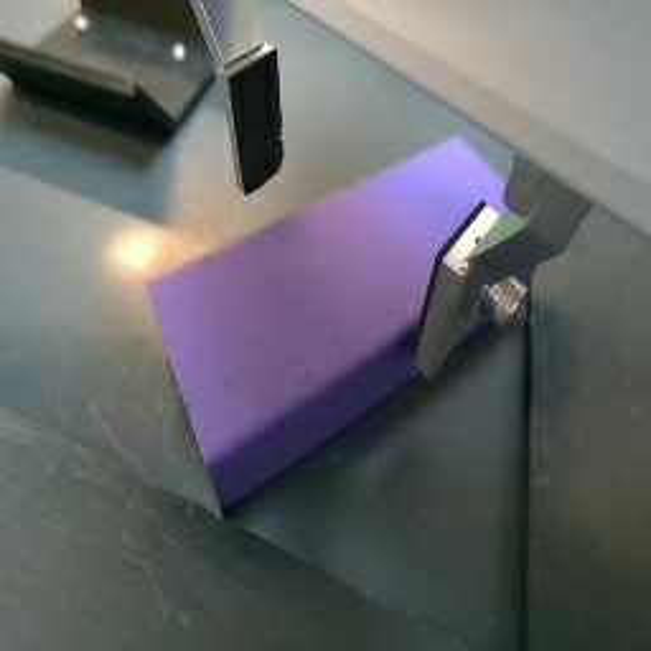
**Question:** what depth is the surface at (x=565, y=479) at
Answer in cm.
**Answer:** 13.1 cm

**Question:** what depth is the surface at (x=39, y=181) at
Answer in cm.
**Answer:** 21.3 cm

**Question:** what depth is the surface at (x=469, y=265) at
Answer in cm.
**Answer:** 11.3 cm

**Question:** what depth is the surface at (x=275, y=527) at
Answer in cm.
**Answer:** 13.7 cm

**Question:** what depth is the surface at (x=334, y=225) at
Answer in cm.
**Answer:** 15.5 cm

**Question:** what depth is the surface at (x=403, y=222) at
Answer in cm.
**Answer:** 16.0 cm

